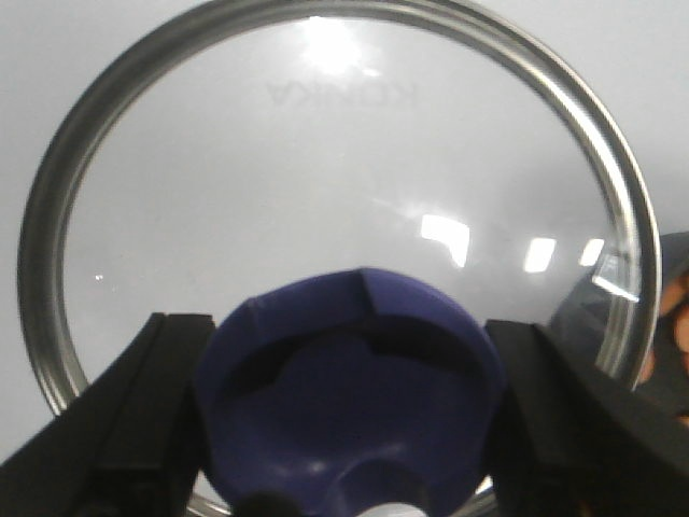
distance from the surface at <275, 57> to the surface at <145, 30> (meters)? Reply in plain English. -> Just about 0.069 metres.
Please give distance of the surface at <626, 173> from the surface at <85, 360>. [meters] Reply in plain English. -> Somewhere around 0.254 metres.
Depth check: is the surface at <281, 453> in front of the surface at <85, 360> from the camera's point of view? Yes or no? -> Yes.
